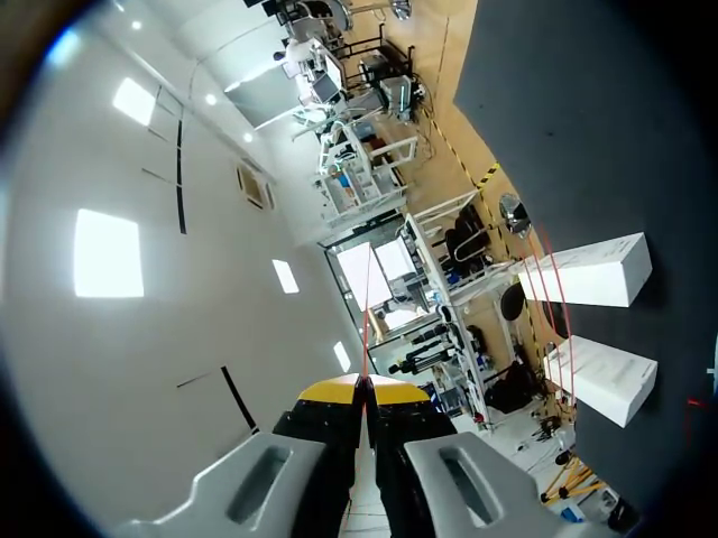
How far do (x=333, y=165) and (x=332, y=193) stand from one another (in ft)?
5.56

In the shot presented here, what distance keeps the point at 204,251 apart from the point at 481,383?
293.5 cm

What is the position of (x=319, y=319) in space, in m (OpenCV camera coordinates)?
(-0.883, 0.884, 4.461)

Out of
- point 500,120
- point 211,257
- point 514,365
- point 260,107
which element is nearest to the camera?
point 500,120

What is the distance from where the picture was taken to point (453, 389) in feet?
7.29

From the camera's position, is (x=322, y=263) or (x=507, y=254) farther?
(x=322, y=263)

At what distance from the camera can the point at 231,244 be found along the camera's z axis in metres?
2.54

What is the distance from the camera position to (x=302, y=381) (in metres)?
2.83

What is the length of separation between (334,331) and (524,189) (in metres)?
4.99

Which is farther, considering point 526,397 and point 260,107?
point 260,107

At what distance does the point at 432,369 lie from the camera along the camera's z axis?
5.08 meters

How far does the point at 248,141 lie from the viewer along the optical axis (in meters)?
4.08

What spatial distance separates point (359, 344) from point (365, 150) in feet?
17.05

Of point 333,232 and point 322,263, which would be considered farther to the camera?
point 322,263

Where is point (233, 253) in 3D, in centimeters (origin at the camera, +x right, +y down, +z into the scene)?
(-156.3, -24.4, 251.2)

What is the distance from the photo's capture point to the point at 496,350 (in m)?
3.10

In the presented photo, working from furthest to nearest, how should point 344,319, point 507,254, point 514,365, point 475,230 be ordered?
1. point 344,319
2. point 507,254
3. point 514,365
4. point 475,230

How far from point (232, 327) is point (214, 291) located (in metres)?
0.39

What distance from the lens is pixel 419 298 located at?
342.0cm

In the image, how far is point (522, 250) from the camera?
164.3cm

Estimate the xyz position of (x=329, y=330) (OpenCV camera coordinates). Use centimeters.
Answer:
(-73.5, 115.1, 475.5)

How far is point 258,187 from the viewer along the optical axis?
392.5cm

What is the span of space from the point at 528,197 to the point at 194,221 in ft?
8.61
